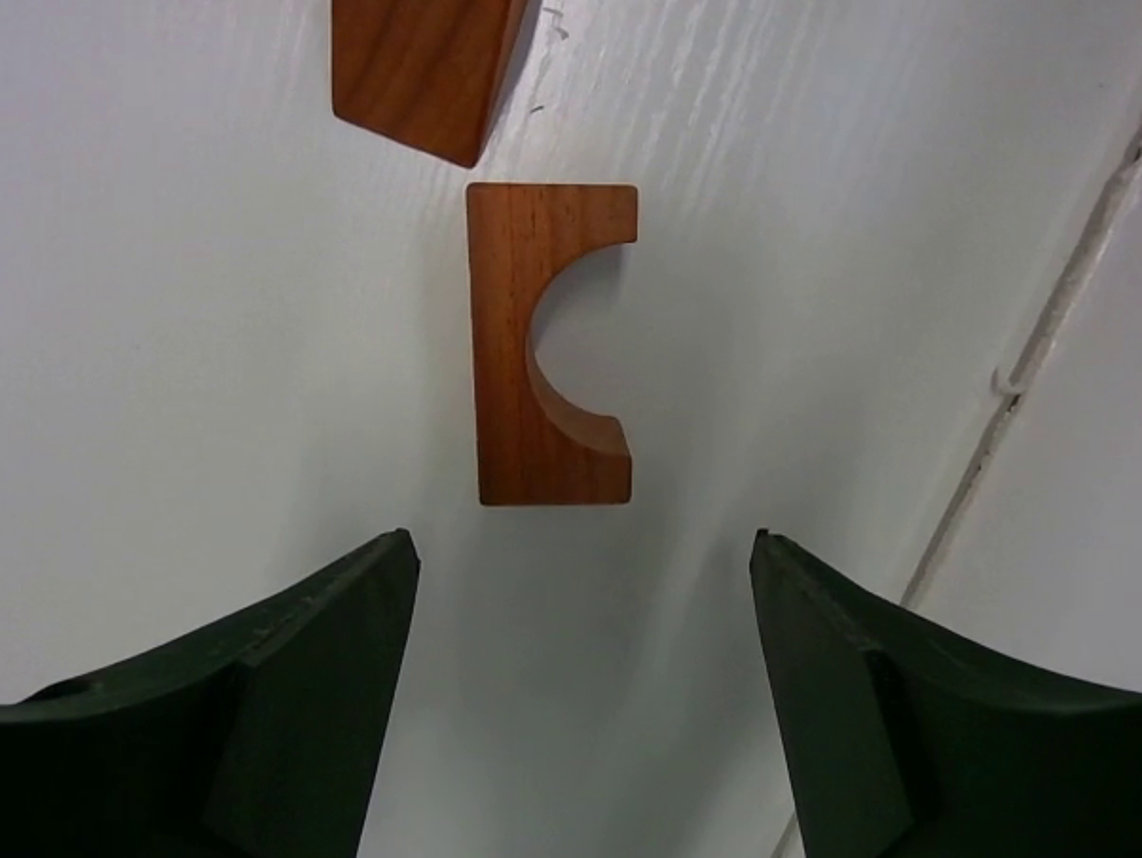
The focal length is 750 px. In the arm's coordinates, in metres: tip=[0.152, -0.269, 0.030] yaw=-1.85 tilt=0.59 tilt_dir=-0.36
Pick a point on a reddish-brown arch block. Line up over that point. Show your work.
Reddish-brown arch block: pixel (545, 450)
Going straight down, the gripper lands at: (578, 504)
Gap right in the picture: about -0.007 m
Gap up in the picture: about 0.021 m
Picture right, in the arm's axes = (cos(yaw), sin(yaw)) = (cos(-1.85), sin(-1.85)) = (-0.276, -0.961)
Picture up, in the arm's axes = (-sin(yaw), cos(yaw)) = (0.961, -0.276)
Move = gap right * picture right + gap up * picture up = -0.007 * (-0.276, -0.961) + 0.021 * (0.961, -0.276) = (0.022, 0.001) m
Goal = tip + move = (0.152, -0.269) + (0.022, 0.001) = (0.174, -0.268) m
Length of the move = sqrt(0.022^2 + 0.001^2) = 0.022 m
Lined up already (within 0.02 m)? 0.022 >= 0.02, so no
